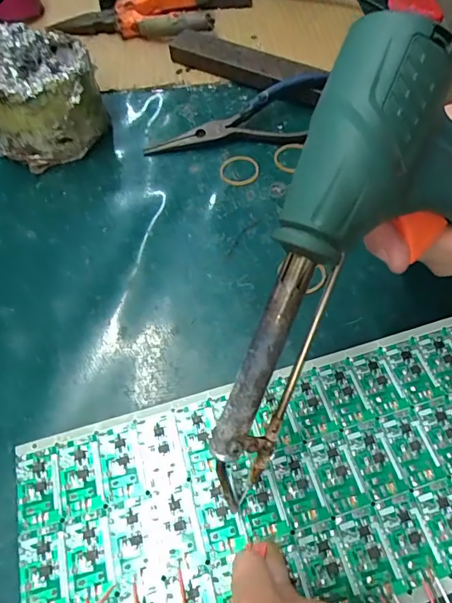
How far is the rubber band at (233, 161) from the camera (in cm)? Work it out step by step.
Opposite edges: (219, 171), (259, 171)
Real span ≈ 3.0 cm
Span in pixels = 259 - 219 = 40 px
Focal length ≈ 440 px
Depth = focal length × real span / span in pixels = 440 × 3.0 / 40 = 33.0 cm
